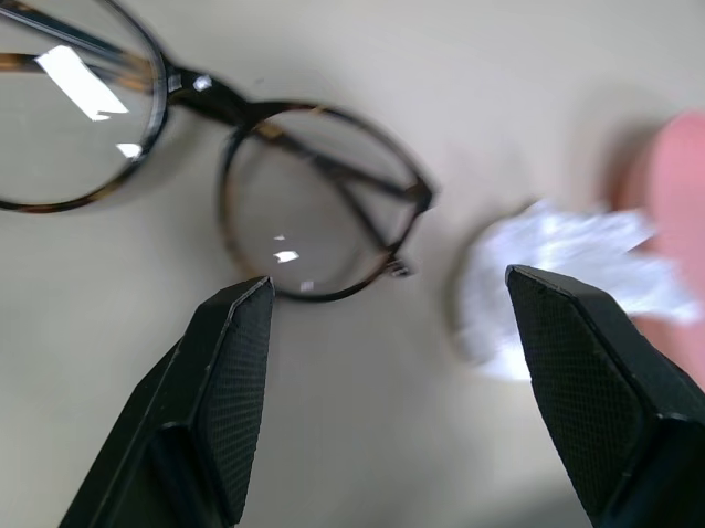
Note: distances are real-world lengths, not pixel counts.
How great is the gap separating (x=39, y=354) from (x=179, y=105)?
0.067 m

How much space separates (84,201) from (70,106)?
2.3cm

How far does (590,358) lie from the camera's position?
0.223 ft

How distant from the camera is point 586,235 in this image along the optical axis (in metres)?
0.146

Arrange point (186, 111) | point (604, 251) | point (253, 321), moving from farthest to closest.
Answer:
point (604, 251) > point (186, 111) > point (253, 321)

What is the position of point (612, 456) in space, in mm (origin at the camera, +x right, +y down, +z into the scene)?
(38, 28, 63)

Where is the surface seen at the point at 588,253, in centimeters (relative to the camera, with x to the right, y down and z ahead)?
(7.9, -0.3, 14.6)

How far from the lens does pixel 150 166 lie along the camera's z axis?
0.104m

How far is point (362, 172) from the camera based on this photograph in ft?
0.448

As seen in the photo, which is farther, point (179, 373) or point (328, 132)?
point (328, 132)

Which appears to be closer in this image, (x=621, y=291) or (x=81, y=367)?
(x=81, y=367)

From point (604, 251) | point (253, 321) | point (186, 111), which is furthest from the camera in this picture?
point (604, 251)

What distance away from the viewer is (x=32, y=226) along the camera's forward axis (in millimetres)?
90

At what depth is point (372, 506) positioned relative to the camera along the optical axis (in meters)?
0.108

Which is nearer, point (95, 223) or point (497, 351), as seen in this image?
point (95, 223)

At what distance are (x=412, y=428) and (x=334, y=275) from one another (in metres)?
0.049

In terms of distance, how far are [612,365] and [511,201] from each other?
11.7 centimetres

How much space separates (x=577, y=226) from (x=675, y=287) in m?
0.033

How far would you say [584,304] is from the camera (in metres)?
0.073

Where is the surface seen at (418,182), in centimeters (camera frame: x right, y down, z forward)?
(2.2, -2.7, 14.7)

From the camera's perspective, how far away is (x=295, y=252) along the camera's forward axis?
120mm

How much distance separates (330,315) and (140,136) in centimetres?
6.6

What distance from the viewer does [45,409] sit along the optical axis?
0.082 m
